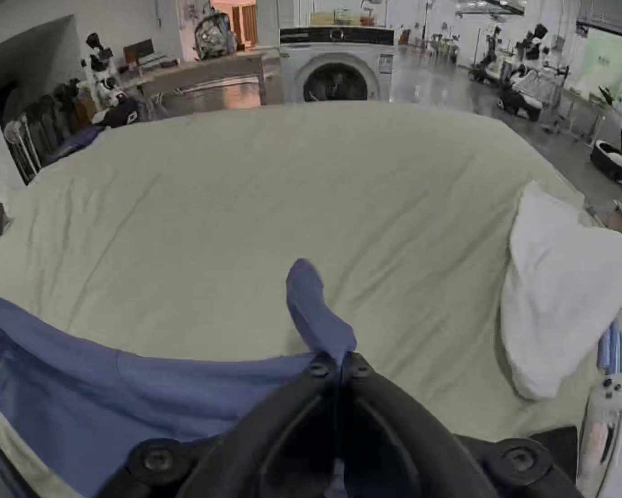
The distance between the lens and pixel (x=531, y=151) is 0.55 m.
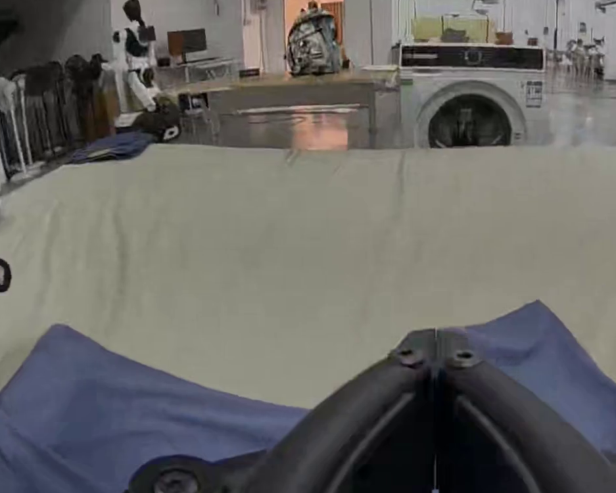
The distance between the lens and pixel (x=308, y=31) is 1.36 m.
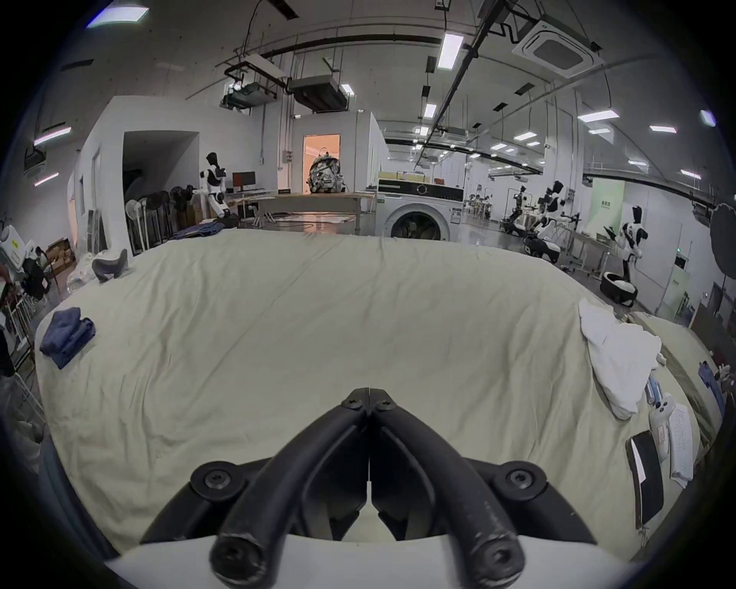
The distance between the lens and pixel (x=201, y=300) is 0.39 m.
